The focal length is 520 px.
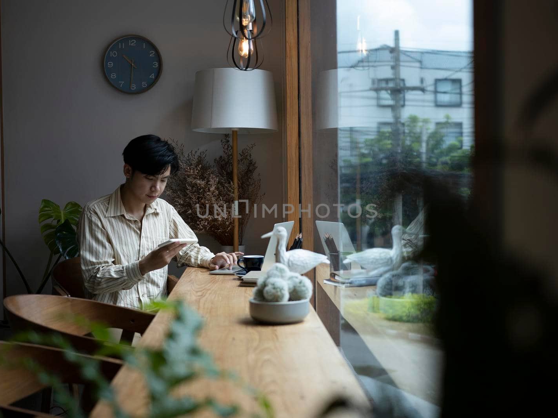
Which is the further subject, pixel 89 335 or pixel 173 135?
pixel 173 135

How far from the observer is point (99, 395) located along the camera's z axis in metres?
0.38

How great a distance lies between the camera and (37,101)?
3.73m

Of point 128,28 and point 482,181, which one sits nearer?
point 482,181

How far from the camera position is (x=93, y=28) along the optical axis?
12.2 feet

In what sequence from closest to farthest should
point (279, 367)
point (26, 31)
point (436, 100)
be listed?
point (436, 100), point (279, 367), point (26, 31)

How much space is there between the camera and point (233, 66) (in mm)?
3571

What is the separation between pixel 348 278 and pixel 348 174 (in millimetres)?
237

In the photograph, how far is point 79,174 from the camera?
3717mm

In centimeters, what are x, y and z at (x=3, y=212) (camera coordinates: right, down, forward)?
(-197, 2, 372)

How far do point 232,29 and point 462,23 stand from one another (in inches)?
73.4

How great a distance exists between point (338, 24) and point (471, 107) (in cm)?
98

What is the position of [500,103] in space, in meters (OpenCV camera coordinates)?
(0.15, -0.07, 0.36)

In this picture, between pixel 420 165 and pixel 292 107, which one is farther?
pixel 292 107

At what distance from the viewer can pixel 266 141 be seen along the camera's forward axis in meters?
3.72

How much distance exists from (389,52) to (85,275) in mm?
1883

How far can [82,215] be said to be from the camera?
235 centimetres

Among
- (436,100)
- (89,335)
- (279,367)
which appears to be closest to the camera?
(436,100)

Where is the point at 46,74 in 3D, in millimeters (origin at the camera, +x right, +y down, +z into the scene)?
(-1661, -966, 3722)

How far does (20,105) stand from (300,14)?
227 centimetres

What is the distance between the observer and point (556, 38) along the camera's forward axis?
0.94 ft

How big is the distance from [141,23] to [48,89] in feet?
2.68

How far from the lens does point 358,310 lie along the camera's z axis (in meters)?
1.04
